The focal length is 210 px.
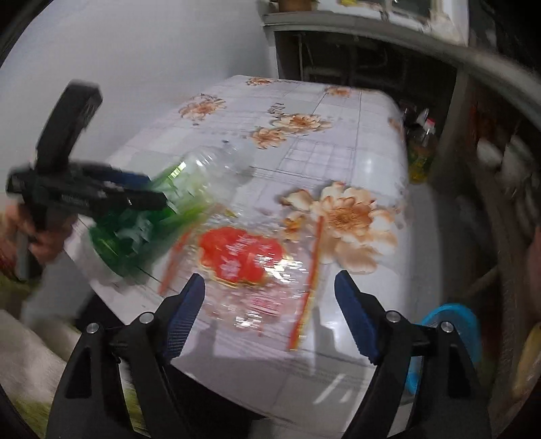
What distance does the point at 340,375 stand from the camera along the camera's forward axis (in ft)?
0.391

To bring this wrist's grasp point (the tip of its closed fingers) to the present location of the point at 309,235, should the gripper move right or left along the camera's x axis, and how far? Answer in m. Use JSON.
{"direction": "right", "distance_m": 0.040}

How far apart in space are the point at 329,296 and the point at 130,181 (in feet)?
0.859

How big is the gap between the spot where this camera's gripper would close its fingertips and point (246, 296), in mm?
52

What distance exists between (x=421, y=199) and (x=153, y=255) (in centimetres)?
107.0

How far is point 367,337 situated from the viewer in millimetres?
67

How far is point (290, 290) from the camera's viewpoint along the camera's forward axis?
168 mm

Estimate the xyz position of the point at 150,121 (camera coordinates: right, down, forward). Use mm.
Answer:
(-331, -287, 465)

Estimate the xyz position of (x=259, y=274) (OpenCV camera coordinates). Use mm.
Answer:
(-7, 45, 178)

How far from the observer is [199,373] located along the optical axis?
0.129 m

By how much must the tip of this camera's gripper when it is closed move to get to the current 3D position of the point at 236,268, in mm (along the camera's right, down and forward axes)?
(-28, 2, 47)

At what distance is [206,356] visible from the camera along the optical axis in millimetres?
138

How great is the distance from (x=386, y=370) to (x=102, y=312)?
0.258m

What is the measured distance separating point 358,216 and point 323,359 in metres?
0.145

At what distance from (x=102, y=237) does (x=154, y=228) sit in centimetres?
5.9

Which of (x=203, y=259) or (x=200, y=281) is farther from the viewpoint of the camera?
(x=203, y=259)

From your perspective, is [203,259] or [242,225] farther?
[242,225]

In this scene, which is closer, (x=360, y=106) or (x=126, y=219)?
(x=126, y=219)

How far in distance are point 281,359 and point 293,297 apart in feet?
0.174

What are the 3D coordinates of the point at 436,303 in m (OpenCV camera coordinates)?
(0.597, 0.285, 0.519)

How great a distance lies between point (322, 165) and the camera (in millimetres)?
268

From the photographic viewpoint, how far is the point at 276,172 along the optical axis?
268mm

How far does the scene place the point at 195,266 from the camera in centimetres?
19.3

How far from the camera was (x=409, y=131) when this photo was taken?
80.7cm

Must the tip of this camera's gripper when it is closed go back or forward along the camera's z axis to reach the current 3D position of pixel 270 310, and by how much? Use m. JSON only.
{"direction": "forward", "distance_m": 0.030}

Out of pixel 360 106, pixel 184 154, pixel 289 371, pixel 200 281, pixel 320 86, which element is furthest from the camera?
pixel 320 86

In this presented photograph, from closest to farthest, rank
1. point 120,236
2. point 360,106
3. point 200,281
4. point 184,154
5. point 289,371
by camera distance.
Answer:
1. point 200,281
2. point 289,371
3. point 120,236
4. point 184,154
5. point 360,106
